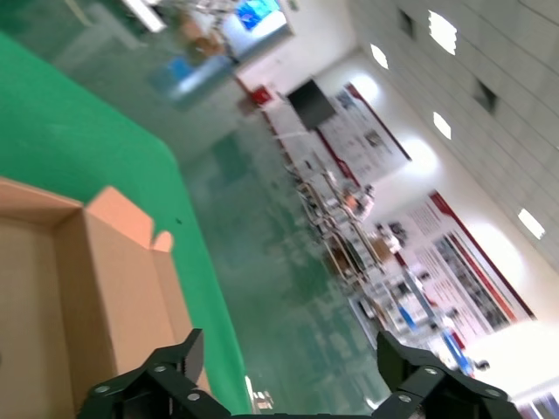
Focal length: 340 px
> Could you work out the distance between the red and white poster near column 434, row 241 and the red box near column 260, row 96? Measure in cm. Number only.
389.6
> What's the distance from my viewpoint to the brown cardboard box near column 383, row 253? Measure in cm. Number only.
454.4
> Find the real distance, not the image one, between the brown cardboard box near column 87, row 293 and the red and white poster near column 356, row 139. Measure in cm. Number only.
546.8
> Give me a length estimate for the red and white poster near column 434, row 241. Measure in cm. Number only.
187.8
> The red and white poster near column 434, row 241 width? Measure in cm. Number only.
94.1
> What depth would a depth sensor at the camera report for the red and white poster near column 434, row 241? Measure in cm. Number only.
464.6
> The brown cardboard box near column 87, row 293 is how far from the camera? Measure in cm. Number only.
36.6
